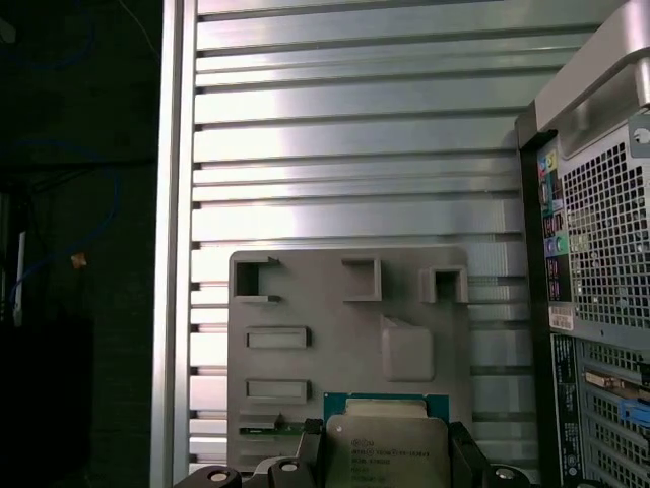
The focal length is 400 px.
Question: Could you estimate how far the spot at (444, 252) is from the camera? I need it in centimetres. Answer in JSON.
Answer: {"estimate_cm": 36.2}

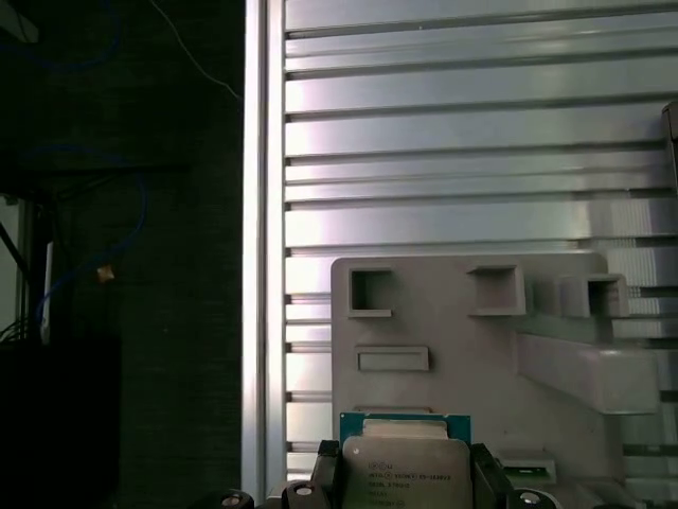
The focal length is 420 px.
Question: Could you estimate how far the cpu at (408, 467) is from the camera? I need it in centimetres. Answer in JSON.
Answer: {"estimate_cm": 13.9}

